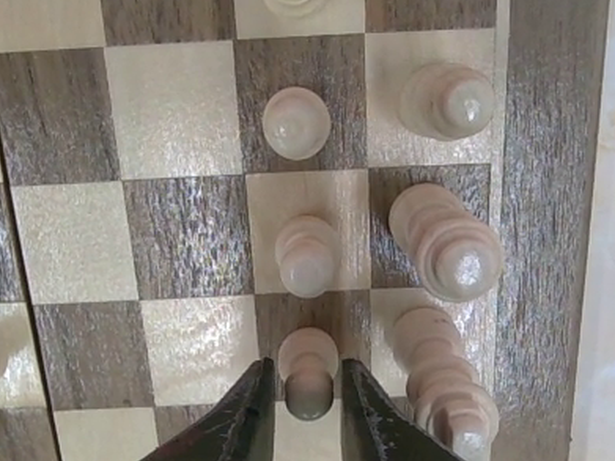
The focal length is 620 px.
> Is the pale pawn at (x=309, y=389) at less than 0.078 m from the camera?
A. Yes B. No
B.
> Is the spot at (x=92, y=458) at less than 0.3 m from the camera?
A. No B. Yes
B.
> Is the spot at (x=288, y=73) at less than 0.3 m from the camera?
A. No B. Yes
B.
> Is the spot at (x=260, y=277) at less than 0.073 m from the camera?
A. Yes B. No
B.
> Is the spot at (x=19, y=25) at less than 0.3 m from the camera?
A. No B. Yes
B.
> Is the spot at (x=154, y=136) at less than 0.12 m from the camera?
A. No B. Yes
A.
